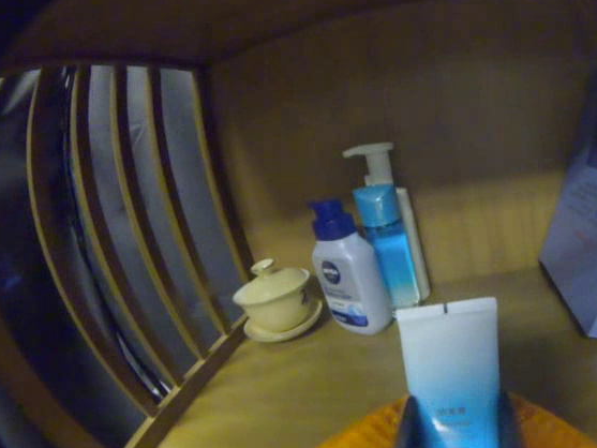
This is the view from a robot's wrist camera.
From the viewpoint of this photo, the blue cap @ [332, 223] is 29.5 cm away.
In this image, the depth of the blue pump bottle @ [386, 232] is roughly 29.4 cm.
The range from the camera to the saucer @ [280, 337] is 33.4 cm.
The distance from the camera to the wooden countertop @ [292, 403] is 24.0 cm.
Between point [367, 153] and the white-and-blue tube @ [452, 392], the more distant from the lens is point [367, 153].
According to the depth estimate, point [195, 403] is 27.9 cm from the camera.
